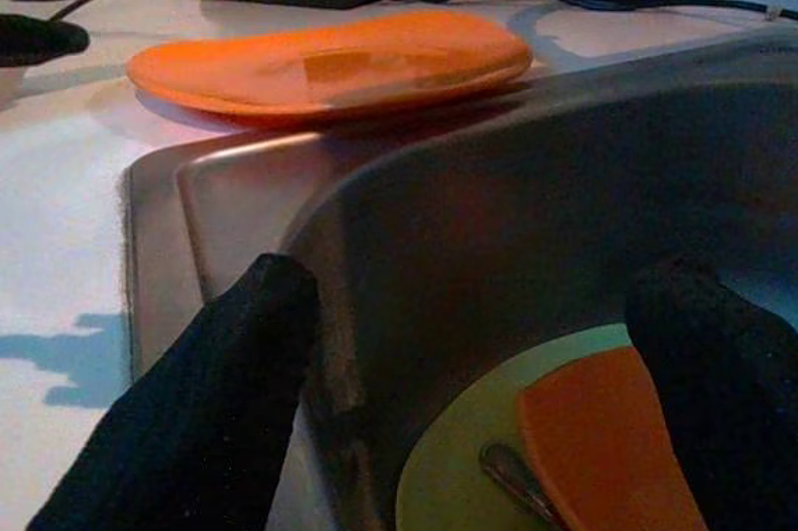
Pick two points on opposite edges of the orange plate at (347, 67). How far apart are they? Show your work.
Physical span ≈ 21.9 cm
Edge pixels: (149, 93), (525, 45)
Span in the image = √((525 - 149)² + (93 - 45)²) = 379 px
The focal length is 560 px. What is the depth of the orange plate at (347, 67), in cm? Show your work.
Depth = focal length · physical span / span in the image = 560 · 21.9 / 379 = 32.4 cm
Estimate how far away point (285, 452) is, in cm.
8.1
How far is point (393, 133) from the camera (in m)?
0.267
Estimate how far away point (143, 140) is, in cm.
28.9
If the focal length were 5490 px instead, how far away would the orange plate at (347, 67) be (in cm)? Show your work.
Depth = focal length · physical span / span in the image = 5490 · 21.9 / 379 = 317.2 cm
